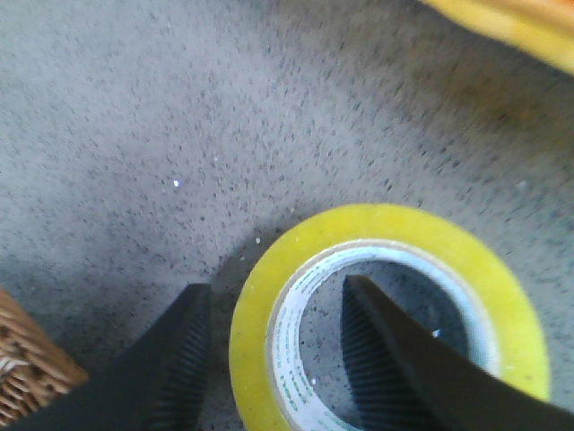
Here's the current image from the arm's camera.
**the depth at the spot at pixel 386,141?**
23.5 cm.

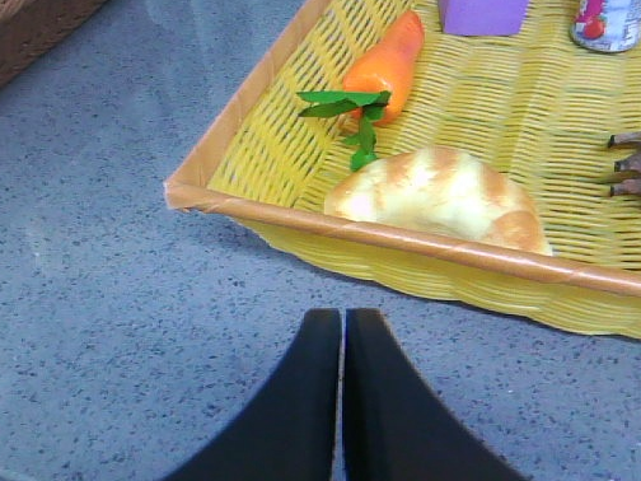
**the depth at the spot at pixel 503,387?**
28.2 cm.

